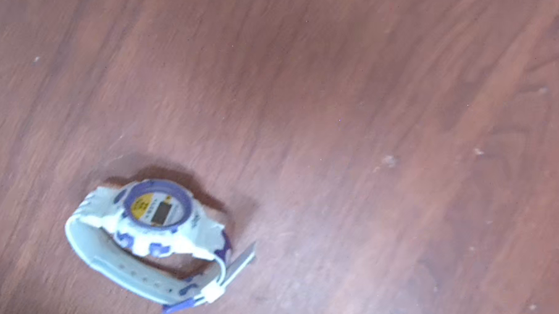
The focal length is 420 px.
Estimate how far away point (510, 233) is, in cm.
20.8
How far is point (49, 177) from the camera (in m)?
0.175
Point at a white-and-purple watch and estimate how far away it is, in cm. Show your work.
Pixel: (148, 218)
Endpoints: (92, 192), (222, 293)
Span in the image = sqrt((222 - 92)^2 + (293 - 192)^2) = 165 px
Real span ≈ 6.5 cm
Depth = focal length * real span / span in the image = 420 * 6.5 / 165 = 16.5 cm
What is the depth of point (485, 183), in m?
0.203
